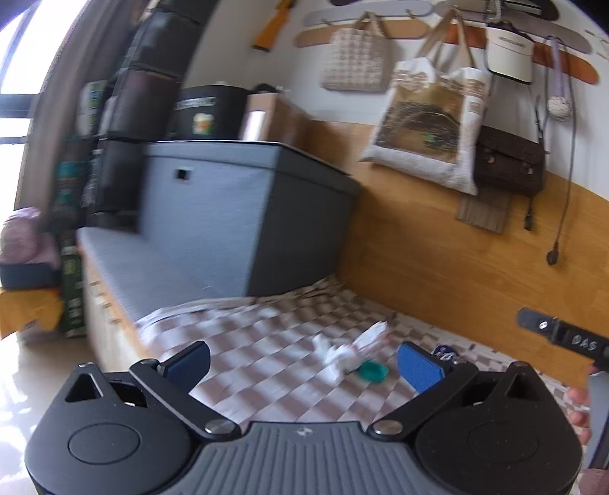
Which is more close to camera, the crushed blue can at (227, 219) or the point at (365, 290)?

Not in this picture

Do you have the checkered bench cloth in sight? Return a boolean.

True

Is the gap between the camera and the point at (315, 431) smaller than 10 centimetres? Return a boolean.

True

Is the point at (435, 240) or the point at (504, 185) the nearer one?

The point at (504, 185)

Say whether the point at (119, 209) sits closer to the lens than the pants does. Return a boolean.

Pants not visible

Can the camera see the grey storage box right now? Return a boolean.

True

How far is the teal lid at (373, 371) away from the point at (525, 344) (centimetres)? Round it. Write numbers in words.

Forty-seven centimetres

